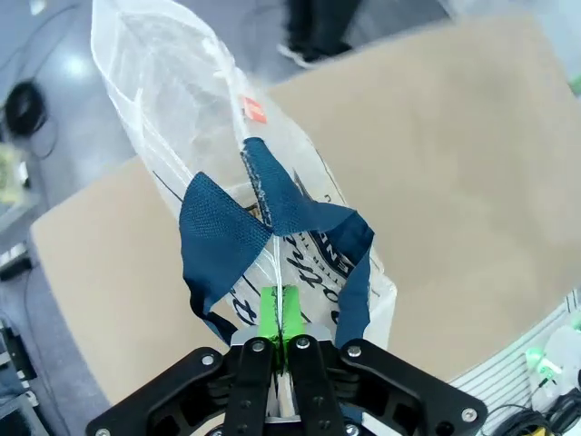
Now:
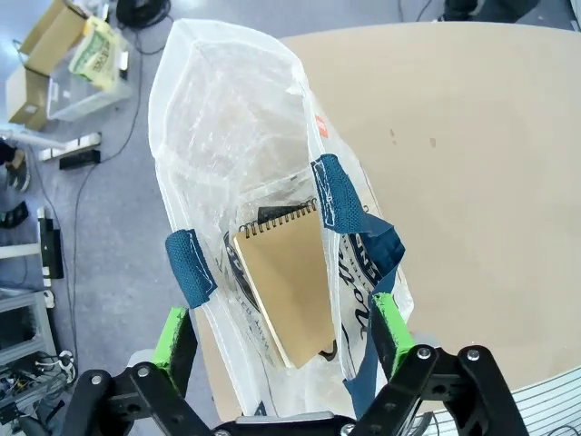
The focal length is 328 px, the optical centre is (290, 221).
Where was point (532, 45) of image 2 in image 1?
[310, 94]
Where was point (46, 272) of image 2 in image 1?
[22, 376]
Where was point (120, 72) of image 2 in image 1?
[23, 182]
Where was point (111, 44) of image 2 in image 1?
[7, 159]
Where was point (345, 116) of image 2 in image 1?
[150, 236]
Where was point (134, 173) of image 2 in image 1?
hidden
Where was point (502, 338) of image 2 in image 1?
hidden
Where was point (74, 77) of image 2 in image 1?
out of view
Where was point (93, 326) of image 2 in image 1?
[76, 412]
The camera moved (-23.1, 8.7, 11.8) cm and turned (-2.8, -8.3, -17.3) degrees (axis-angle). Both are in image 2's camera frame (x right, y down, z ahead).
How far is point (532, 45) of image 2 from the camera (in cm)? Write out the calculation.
Match in image 1: (310, 94)
Lens distortion: too large to triangulate
Estimated depth ≈ 38.1 cm
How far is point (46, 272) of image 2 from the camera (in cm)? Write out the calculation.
Match in image 1: (22, 376)
Lens distortion: too large to triangulate
Estimated depth ≈ 156.6 cm
